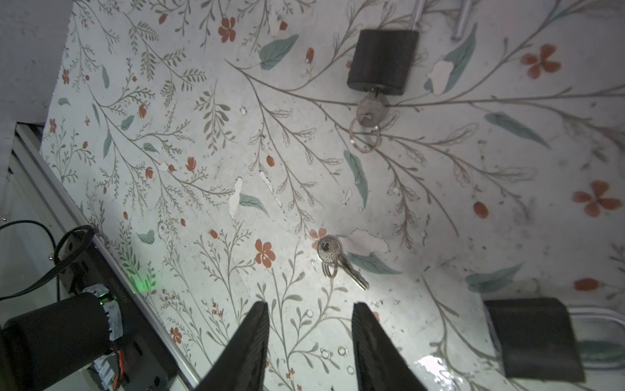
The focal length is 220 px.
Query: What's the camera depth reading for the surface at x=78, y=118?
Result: 25.7 cm
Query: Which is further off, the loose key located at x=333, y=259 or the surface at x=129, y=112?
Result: the surface at x=129, y=112
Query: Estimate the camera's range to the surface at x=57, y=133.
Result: 27.7 cm
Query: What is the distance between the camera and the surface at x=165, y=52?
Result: 19.8 cm
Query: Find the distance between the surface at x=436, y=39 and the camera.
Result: 11.8 cm
